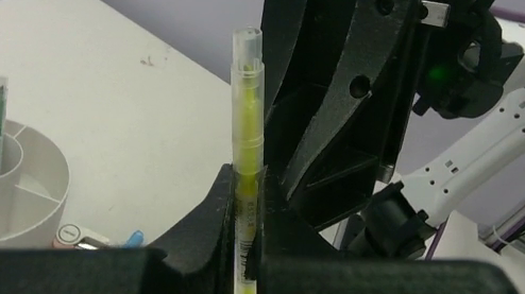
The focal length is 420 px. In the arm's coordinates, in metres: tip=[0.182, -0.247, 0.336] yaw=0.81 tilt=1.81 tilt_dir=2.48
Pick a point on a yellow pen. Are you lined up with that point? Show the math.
Yellow pen: at (247, 121)
Spot straight below the gripper: below the image
Gap right in the image: about -0.014 m
Gap up in the image: about -0.010 m (measured parallel to the ground, though from here the point appears above the landing spot)
Image right, in the arm's axes = (cos(yaw), sin(yaw)) = (cos(0.81), sin(0.81)) = (0.689, 0.724)
Image up, in the arm's axes = (-sin(yaw), cos(yaw)) = (-0.724, 0.689)
Move = gap right * image right + gap up * image up = -0.014 * (0.689, 0.724) + (-0.010) * (-0.724, 0.689) = (-0.002, -0.017) m
Goal = tip + move = (0.182, -0.247) + (-0.002, -0.017) = (0.180, -0.264) m
Length of the move = sqrt((-0.002)^2 + (-0.017)^2) = 0.017 m
Lined up (within 0.02 m)? 0.017 < 0.02, so yes
